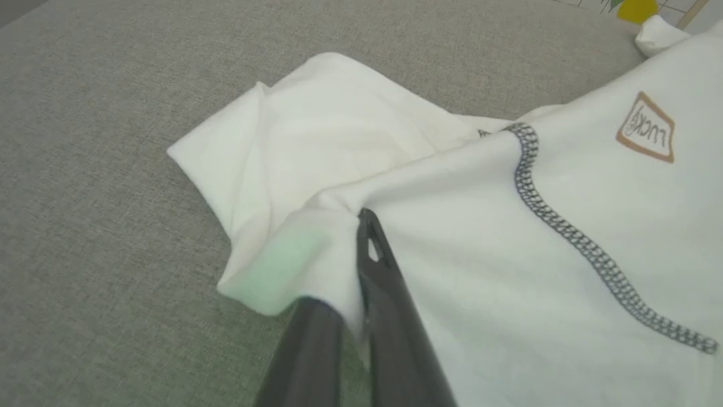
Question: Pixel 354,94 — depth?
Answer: ~17.2 cm.

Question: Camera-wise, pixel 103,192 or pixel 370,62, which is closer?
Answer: Pixel 103,192.

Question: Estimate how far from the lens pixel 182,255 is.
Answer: ~13.3 cm.

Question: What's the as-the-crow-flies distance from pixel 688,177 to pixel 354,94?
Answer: ~17.3 cm.

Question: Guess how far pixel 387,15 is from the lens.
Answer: ~24.4 cm.

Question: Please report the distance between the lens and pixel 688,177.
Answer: ~16.5 cm.

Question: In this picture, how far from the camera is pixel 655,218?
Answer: ~15.8 cm.

